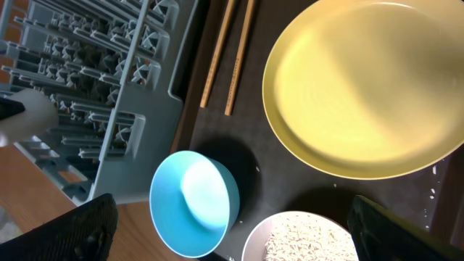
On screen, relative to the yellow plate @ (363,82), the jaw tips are lower.
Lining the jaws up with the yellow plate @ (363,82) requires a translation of 13 centimetres right and 2 centimetres up.
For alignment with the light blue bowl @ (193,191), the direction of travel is left.
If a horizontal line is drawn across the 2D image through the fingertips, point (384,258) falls below it.
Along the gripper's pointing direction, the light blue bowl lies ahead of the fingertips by 18 centimetres.
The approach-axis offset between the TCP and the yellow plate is 16 centimetres.
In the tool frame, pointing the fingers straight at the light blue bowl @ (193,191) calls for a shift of 5 centimetres left and 14 centimetres down.
